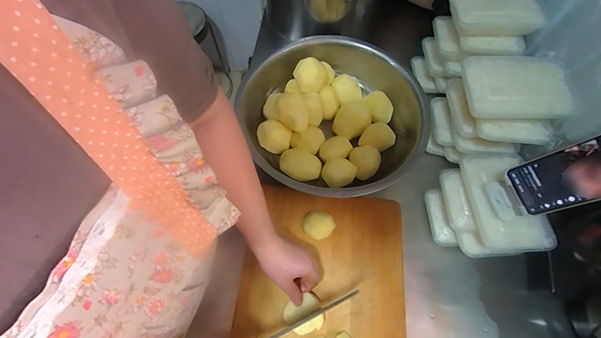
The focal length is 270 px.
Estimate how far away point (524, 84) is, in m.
0.438
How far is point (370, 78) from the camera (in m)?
0.553
